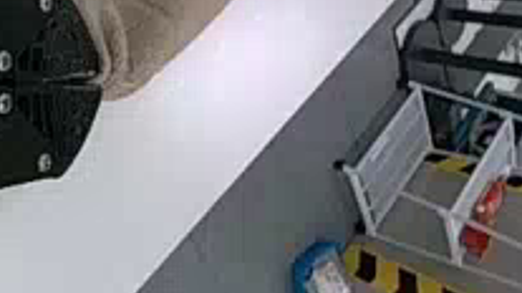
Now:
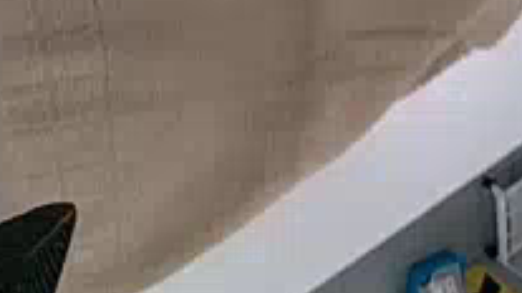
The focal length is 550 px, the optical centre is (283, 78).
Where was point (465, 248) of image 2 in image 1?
[337, 234]
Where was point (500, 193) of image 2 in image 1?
[352, 171]
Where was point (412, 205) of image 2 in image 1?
[231, 165]
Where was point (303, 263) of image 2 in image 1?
[138, 245]
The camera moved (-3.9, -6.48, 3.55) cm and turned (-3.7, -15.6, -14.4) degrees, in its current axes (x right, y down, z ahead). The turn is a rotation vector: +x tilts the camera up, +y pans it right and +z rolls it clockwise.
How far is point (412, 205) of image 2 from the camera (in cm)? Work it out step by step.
Match in image 1: (231, 165)
Lens distortion: small
Corrected for the turn = (231, 165) rotated by (3.7, 15.6, 14.4) degrees = (365, 133)
Disparity in y = 133 - 205 = -72 px
Pixels from centre = 133 - 78 = 55 px
Depth = (focal length * move down - pixels from centre * move ahead) / disparity = (550 * (-6.48) - 55 * 3.55) / (-72) = (-3564 - 195.25) / (-72) = -3759.25 / (-72) = 52.2 cm
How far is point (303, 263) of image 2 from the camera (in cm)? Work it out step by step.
Match in image 1: (138, 245)
Lens distortion: small
Corrected for the turn = (138, 245) rotated by (3.7, 15.6, 14.4) degrees = (260, 180)
Disparity in y = 180 - 263 = -83 px
Pixels from centre = 180 - 78 = 102 px
Depth = (focal length * move down - pixels from centre * move ahead) / disparity = (550 * (-6.48) - 102 * 3.55) / (-83) = (-3564 - 362.1) / (-83) = -3926.1 / (-83) = 47.3 cm
